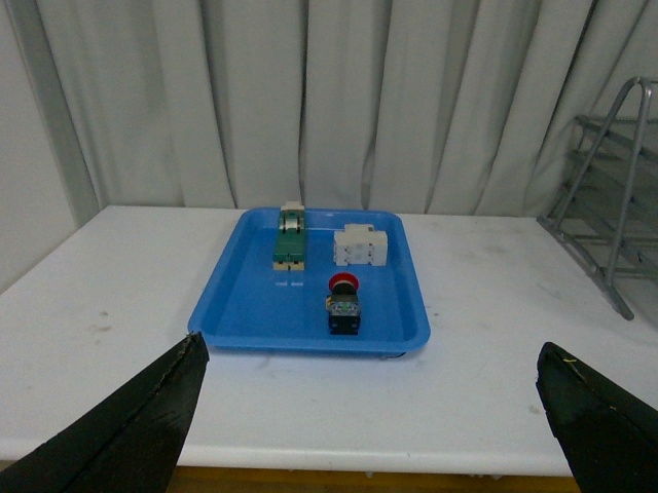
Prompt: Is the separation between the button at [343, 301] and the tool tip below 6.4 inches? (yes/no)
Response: no

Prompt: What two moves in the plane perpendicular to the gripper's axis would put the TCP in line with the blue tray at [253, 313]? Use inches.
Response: left 4.0 inches, down 9.9 inches

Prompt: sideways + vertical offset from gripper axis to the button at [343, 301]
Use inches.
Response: right 0.4 inches, down 8.6 inches

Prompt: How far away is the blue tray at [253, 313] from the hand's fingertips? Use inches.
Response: 16.7 inches

